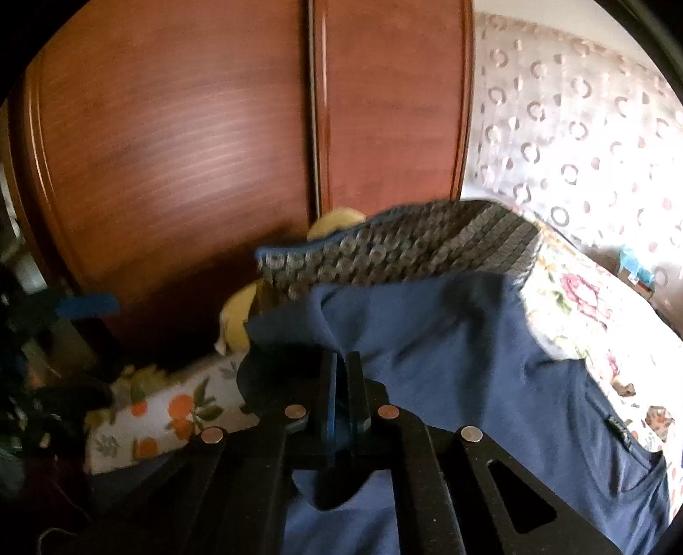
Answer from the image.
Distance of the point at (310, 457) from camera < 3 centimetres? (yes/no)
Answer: No
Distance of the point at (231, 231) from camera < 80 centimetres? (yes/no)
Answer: Yes
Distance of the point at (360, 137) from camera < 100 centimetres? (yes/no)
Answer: Yes
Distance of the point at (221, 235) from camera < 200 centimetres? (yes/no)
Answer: Yes
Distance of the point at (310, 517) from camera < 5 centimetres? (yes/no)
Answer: No
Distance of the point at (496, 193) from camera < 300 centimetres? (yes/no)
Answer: Yes
